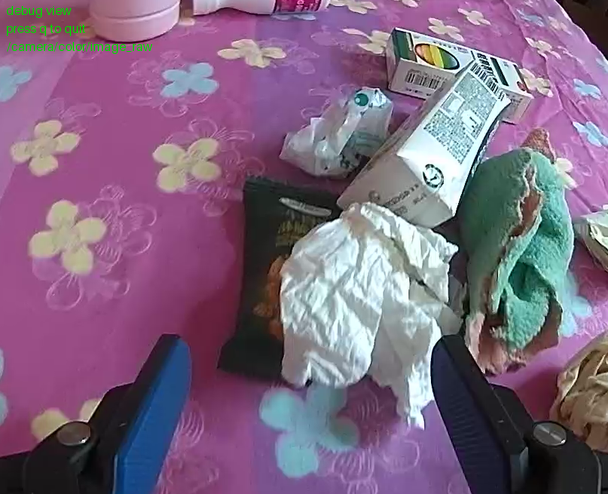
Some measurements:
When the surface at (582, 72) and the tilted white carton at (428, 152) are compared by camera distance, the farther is the surface at (582, 72).
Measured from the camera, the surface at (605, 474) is 6.6 cm away.
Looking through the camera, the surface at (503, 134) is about 29.7 cm away.
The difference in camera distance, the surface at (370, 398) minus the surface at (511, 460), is 10.4 cm.
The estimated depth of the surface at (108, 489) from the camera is 6.5 cm.
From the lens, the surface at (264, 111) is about 26.4 cm away.
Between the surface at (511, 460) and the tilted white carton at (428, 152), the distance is 13.9 cm.
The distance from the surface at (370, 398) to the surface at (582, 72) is 43.7 cm.
